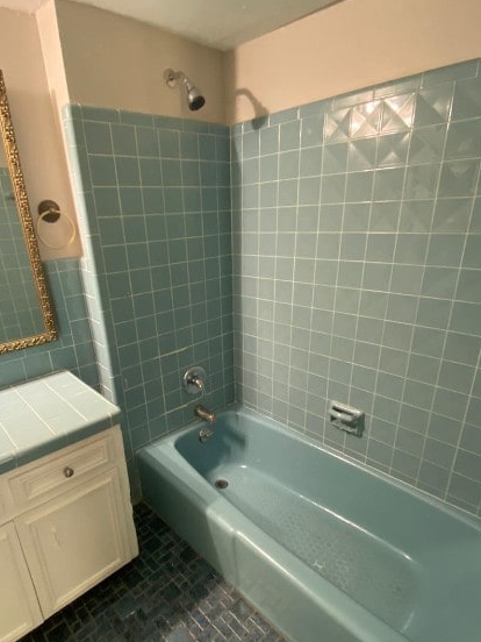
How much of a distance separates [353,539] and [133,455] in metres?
1.14

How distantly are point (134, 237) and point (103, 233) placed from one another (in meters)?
0.14

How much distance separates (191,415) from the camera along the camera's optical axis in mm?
1967

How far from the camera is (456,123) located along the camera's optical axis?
1.28 m

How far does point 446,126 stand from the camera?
129cm

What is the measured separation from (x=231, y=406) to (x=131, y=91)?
165 cm

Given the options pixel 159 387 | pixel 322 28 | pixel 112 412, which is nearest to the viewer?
pixel 112 412

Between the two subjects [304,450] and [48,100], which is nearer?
[48,100]

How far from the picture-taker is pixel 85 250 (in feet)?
4.81

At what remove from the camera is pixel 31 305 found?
4.60ft

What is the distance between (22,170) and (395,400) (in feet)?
5.71

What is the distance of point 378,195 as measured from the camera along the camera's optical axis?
147cm

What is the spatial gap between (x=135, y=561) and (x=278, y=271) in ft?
4.97

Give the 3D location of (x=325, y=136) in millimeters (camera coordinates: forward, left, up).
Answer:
(1553, -326, 717)

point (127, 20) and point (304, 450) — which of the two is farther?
point (304, 450)

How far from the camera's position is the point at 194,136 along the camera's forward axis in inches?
67.4

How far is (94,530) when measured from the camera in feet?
4.12

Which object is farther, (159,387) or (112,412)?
(159,387)

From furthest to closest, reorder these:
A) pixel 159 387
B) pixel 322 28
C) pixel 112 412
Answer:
pixel 159 387 > pixel 322 28 > pixel 112 412

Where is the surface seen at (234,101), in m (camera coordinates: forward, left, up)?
(1.81, 0.05, 1.02)

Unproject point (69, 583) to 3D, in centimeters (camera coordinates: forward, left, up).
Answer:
(120, 65, -99)

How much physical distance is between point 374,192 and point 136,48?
1.07 meters

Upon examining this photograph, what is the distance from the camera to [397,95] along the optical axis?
4.48 feet
